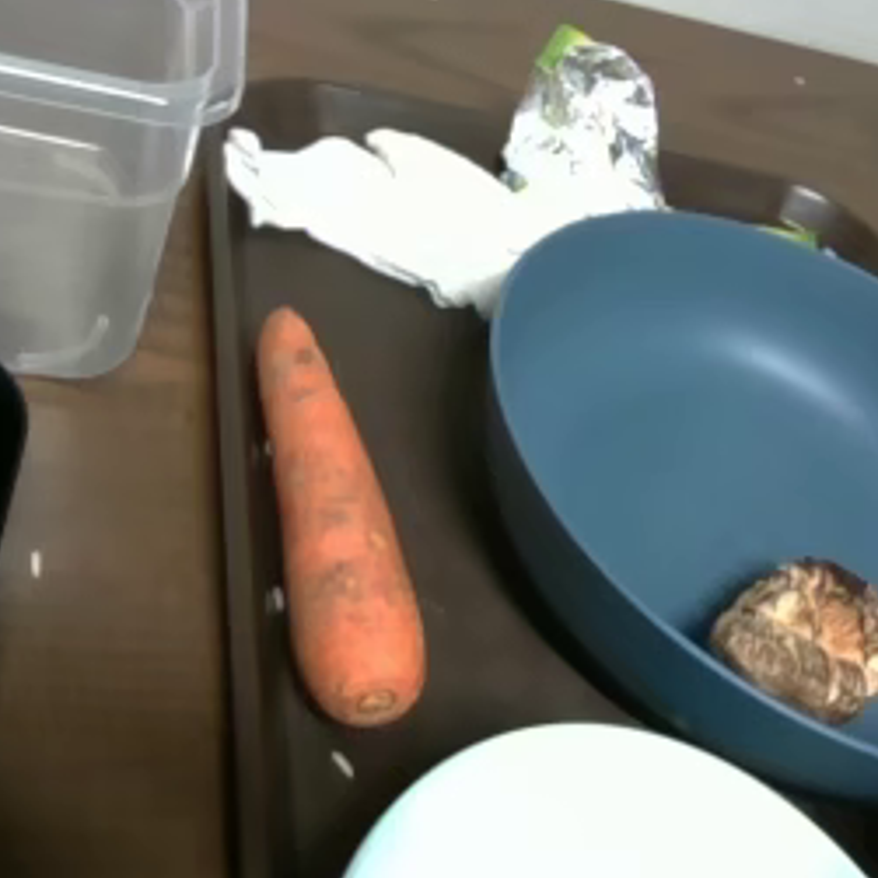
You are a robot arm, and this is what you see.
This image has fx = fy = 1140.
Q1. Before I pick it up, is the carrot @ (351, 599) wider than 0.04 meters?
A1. No

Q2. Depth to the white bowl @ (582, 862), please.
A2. 22.4 centimeters

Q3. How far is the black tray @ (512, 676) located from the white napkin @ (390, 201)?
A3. 17.5 centimeters

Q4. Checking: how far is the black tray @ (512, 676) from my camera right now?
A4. 28.1 centimeters

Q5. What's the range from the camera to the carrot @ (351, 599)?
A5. 25.0 centimeters

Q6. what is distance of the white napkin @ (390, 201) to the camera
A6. 38.9 centimeters

